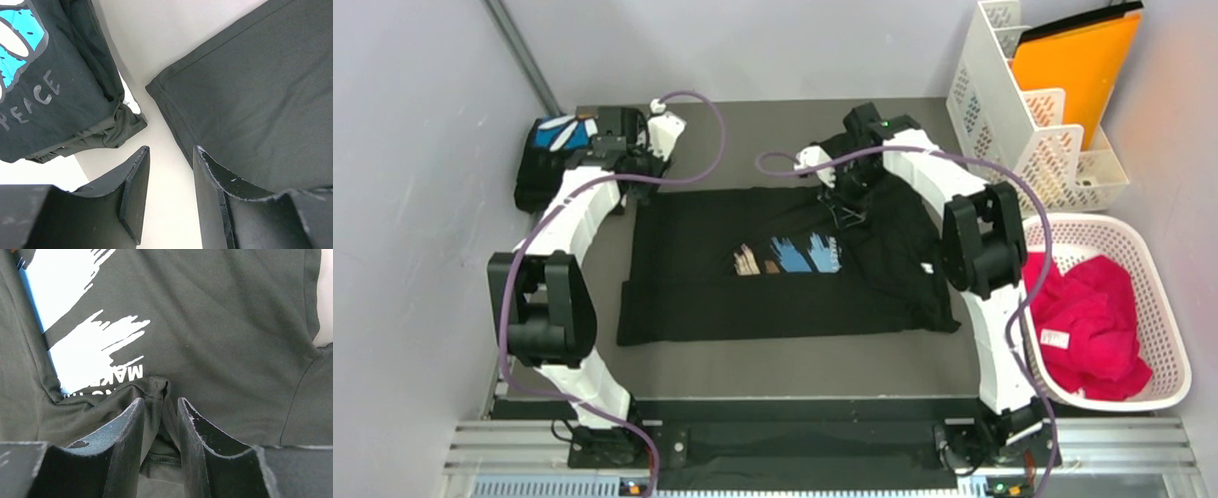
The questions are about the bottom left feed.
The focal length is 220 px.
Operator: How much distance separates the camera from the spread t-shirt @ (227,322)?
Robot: 15.6 centimetres.
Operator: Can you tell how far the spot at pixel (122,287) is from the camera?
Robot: 15.6 centimetres.
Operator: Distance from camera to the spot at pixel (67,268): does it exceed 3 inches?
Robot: Yes.
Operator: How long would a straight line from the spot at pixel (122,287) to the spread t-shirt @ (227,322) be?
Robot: 7.9 centimetres.
